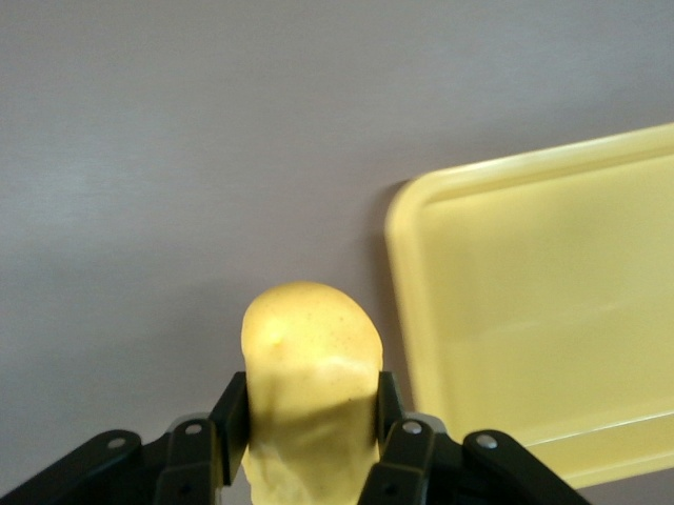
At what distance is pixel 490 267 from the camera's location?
0.994 ft

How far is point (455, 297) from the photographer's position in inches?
11.97

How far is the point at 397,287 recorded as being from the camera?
11.20 inches

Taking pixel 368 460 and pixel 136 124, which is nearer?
pixel 368 460

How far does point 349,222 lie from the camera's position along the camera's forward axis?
0.292 m

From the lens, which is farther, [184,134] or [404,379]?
[404,379]

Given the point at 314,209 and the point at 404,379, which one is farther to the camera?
the point at 404,379

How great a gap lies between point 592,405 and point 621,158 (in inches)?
7.78

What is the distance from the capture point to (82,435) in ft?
1.033

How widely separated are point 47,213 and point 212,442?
0.250 m

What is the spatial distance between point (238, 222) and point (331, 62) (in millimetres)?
125

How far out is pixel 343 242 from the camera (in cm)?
29.5

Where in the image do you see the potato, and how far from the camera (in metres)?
[313,379], 0.134 metres

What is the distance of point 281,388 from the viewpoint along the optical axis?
0.135 m

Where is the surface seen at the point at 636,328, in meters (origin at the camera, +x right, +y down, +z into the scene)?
(0.236, 0.057, 0.322)

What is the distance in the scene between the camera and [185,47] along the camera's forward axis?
26.2 cm

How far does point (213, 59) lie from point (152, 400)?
0.251 meters

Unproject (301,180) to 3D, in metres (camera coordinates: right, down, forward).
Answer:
(-0.027, -0.053, 0.284)
